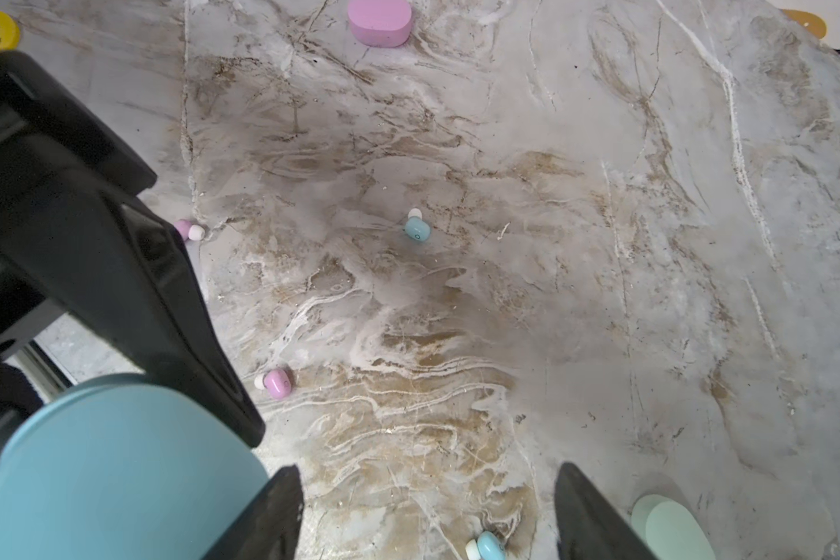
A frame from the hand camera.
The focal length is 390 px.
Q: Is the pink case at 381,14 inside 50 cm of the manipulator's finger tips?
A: Yes.
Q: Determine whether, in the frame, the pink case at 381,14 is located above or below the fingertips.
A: Above.
